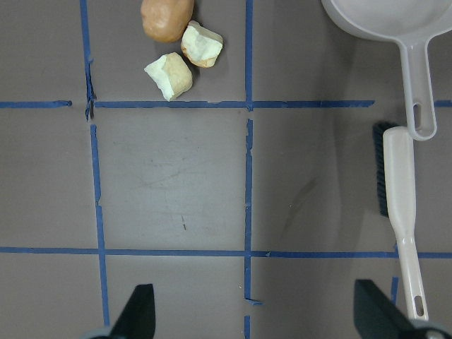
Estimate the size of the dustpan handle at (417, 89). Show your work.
Actual size ≈ 12.2 cm
Edges: (413, 43), (422, 140)
Size in the image = √((422 - 413)² + (140 - 43)²) = 97 px
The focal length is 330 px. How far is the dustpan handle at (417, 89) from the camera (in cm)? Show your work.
Distance from the camera = focal length · actual size / size in the image = 330 · 12.2 / 97 = 41.5 cm
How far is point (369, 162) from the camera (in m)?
0.499
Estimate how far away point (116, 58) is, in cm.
48.5
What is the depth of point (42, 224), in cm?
53.8
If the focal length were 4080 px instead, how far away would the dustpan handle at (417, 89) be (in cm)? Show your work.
Distance from the camera = focal length · actual size / size in the image = 4080 · 12.2 / 97 = 513.2 cm
